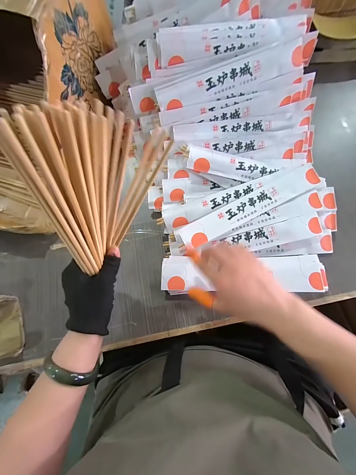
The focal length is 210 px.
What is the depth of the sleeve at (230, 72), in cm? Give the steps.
Edge pixels: (158, 103), (302, 52)
Actual span ≈ 28.6 cm
Apparent span = √((302 − 158)² + (103 − 52)²) = 153 px
Distance = focal length × actual span ÷ apparent span = 210 × 28.6 ÷ 153 = 39.3 cm
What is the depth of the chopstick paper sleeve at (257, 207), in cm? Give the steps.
Edge pixels: (181, 240), (315, 170)
Actual span ≈ 28.3 cm
Apparent span = √((315 − 181)² + (240 − 170)²) = 151 px
Distance = focal length × actual span ÷ apparent span = 210 × 28.3 ÷ 151 = 39.4 cm
